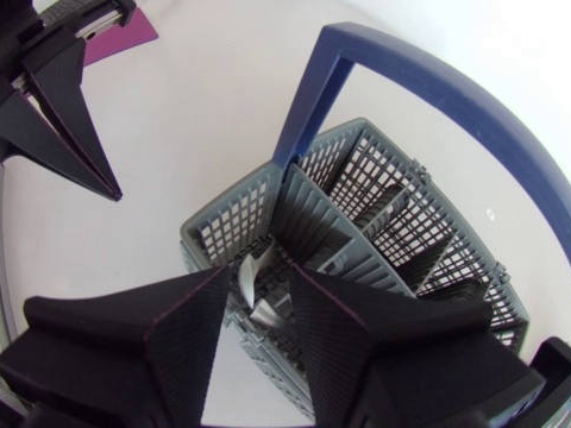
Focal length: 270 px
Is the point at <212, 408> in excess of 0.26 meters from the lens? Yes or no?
No

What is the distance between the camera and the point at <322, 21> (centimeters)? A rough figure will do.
The point at <322, 21> sits about 51 centimeters away.

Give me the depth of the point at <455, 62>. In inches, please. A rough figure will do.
About 19 inches from the camera.

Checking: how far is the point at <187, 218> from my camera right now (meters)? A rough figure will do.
Roughly 0.25 meters from the viewpoint.

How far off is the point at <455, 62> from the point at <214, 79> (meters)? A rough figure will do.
Approximately 0.55 meters.

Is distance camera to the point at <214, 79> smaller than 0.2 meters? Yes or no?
No

